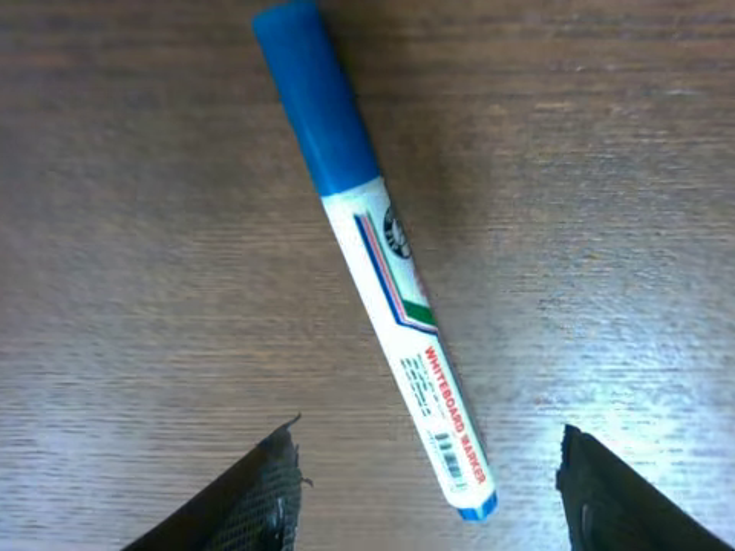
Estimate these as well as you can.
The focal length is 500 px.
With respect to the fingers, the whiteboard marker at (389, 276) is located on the left.
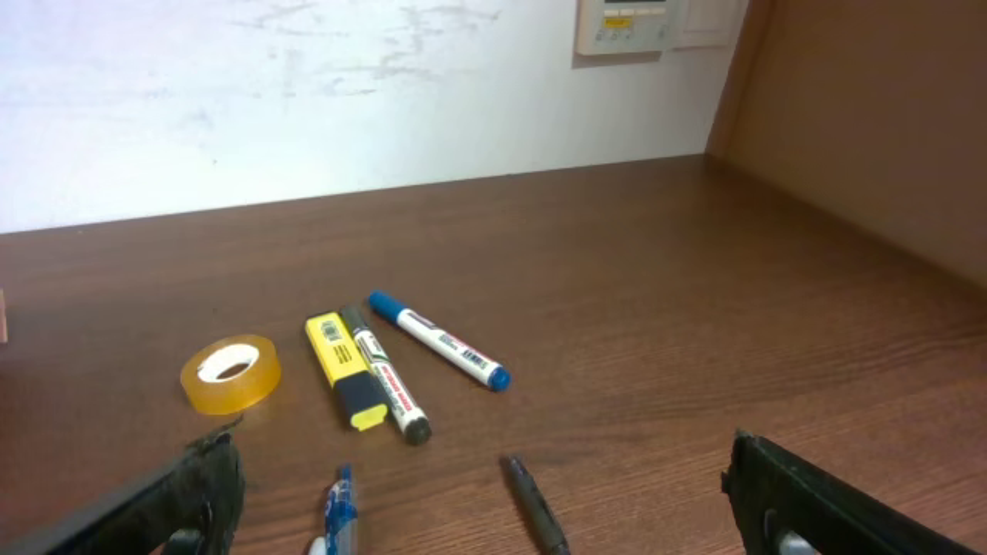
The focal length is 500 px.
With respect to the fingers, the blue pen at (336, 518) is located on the left.
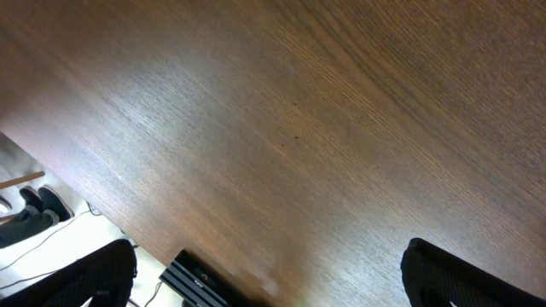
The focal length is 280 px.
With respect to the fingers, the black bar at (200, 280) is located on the left.
